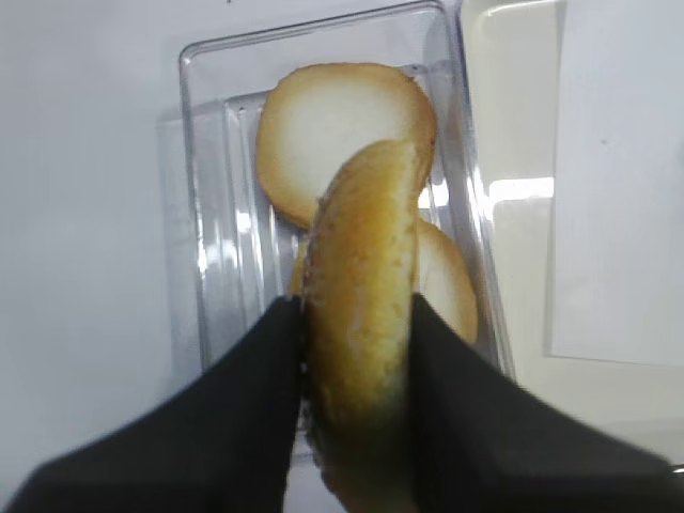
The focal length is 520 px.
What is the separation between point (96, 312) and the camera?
30.0 cm

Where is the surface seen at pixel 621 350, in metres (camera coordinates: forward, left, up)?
(0.262, -0.138, -0.058)

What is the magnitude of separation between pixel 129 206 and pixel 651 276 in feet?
0.94

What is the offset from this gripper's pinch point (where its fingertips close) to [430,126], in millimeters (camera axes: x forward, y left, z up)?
(152, -44, 83)

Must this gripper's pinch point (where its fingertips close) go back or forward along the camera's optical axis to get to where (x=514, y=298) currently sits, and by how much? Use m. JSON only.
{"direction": "forward", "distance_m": 0.151}

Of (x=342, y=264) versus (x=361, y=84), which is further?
(x=361, y=84)

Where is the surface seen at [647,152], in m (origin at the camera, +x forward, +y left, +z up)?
(0.277, -0.159, 0.042)

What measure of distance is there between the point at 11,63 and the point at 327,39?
202 millimetres

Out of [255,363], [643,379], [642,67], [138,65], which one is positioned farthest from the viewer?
[138,65]

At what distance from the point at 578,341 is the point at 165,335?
0.22 metres

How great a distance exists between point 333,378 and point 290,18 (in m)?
0.27

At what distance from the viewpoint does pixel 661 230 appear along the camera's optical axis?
27.0cm

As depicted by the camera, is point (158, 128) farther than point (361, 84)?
Yes

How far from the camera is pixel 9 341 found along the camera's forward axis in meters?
0.30

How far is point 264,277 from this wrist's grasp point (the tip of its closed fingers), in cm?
17.7

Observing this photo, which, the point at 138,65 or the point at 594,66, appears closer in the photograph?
the point at 594,66

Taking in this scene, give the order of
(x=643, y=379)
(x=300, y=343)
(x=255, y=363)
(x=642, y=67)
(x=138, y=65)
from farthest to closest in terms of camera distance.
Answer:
1. (x=138, y=65)
2. (x=642, y=67)
3. (x=643, y=379)
4. (x=300, y=343)
5. (x=255, y=363)

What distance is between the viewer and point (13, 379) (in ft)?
0.98

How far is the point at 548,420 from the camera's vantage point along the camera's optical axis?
0.07m

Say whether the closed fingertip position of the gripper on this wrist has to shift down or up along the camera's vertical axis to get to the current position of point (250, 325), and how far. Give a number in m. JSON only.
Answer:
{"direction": "down", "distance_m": 0.023}

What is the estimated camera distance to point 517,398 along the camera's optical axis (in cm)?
7.4

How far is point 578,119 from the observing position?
284 mm

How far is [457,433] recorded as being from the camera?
0.06 m

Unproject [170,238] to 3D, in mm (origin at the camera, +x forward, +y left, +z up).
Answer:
(302, 99, -4)

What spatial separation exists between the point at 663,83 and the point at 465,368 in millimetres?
269

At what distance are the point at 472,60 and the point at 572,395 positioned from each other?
0.609 ft

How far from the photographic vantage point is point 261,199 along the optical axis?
29.8 centimetres
